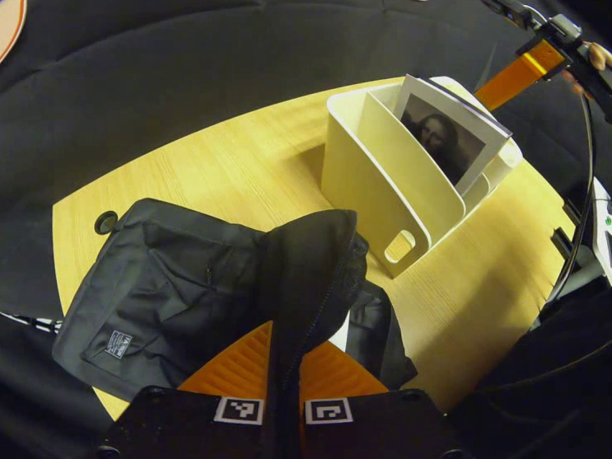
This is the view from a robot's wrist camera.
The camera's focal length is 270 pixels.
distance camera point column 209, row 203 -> 44.7 cm.
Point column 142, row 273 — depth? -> 29.9 cm.
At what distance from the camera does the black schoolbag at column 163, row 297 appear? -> 29.9 cm.
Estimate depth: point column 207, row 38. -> 31.4 cm.
